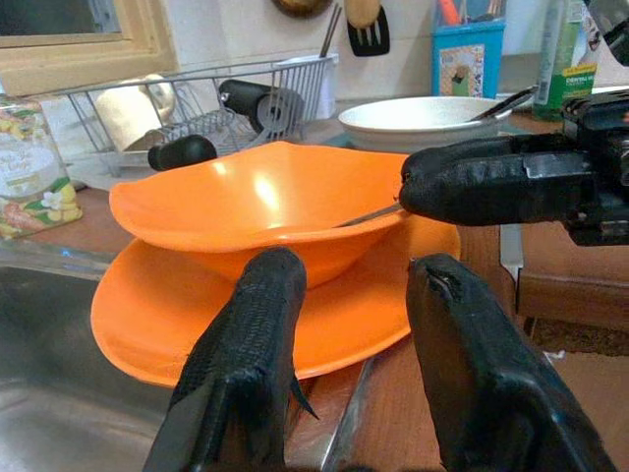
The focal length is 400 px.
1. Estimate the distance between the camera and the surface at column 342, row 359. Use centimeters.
In this image, the depth of the surface at column 342, row 359 is roughly 16.3 centimetres.
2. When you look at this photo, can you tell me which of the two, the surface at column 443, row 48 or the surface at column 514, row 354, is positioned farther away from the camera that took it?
Seen from the camera, of the surface at column 443, row 48 and the surface at column 514, row 354 the further one is the surface at column 443, row 48.
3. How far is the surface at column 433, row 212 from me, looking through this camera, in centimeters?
The distance between the lens and the surface at column 433, row 212 is 17.0 centimetres.
